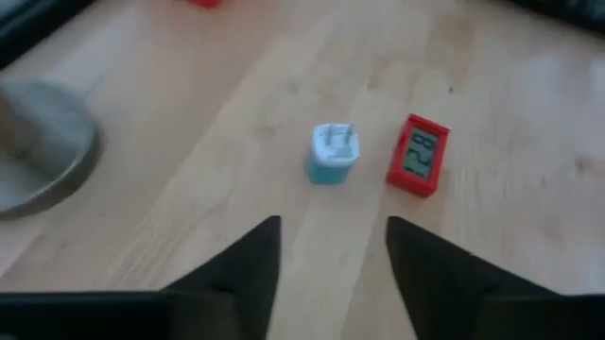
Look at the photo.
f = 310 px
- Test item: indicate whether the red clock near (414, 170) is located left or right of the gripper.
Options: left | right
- right
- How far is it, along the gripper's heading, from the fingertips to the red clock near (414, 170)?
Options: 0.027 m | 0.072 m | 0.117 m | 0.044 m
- 0.117 m
